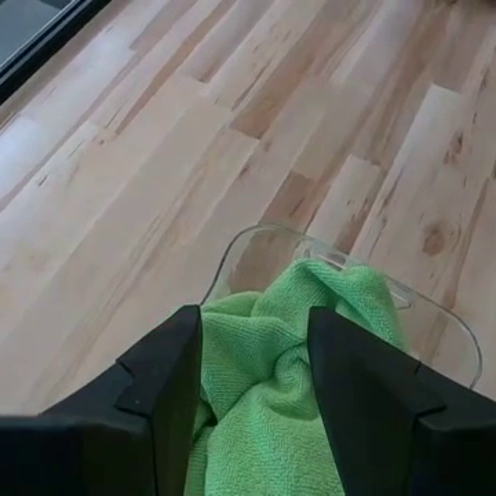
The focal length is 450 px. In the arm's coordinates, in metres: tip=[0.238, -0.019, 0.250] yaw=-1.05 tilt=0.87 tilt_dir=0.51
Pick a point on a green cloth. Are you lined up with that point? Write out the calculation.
Green cloth: at (261, 448)
Where the gripper would land if it went straight down: (235, 429)
Error right in the picture ~ 0.013 m
Error up in the picture ~ -0.011 m
Picture right, in the arm's axes = (cos(yaw), sin(yaw)) = (cos(-1.05), sin(-1.05)) = (0.498, -0.867)
Picture up, in the arm's axes = (-sin(yaw), cos(yaw)) = (0.867, 0.498)
Move = error right * picture right + error up * picture up = 0.013 * (0.498, -0.867) + (-0.011) * (0.867, 0.498) = (-0.003, -0.017) m
Target = tip + move = (0.238, -0.019) + (-0.003, -0.017) = (0.235, -0.036) m
Length of the move = sqrt((-0.003)**2 + (-0.017)**2) = 0.017 m
Lined up (within 0.02 m)? 0.017 < 0.02, so yes
